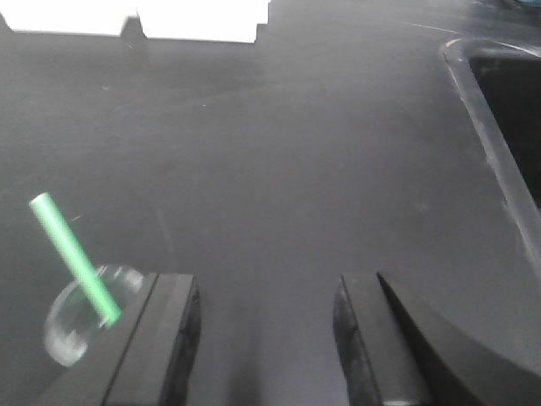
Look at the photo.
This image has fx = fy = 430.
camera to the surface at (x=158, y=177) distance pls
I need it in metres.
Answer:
0.362 metres
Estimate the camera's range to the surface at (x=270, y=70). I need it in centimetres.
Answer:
46.5 centimetres
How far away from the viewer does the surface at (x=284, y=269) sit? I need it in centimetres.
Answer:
31.2 centimetres
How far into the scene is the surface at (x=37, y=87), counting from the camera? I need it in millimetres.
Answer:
430 millimetres
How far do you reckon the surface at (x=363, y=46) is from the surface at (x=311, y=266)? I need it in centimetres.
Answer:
30.7 centimetres
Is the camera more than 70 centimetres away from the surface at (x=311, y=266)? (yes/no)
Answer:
No
